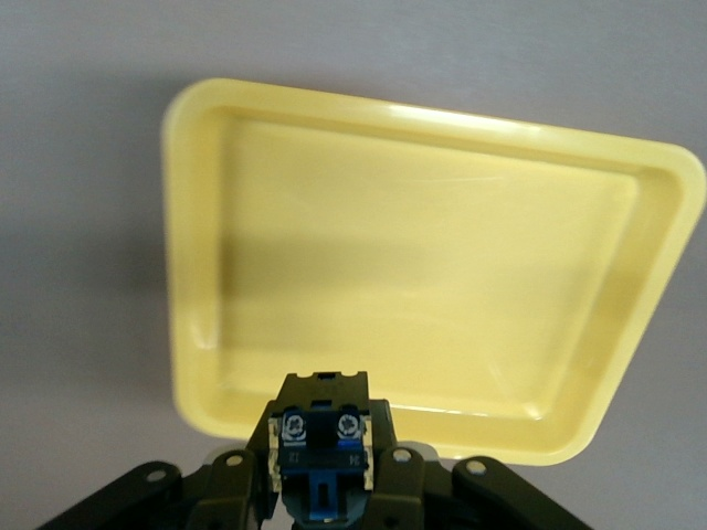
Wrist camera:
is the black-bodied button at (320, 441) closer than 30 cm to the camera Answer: yes
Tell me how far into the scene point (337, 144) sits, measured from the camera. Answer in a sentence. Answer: It's roughly 27.6 cm from the lens.
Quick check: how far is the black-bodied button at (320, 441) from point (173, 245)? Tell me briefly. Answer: approx 19.5 cm
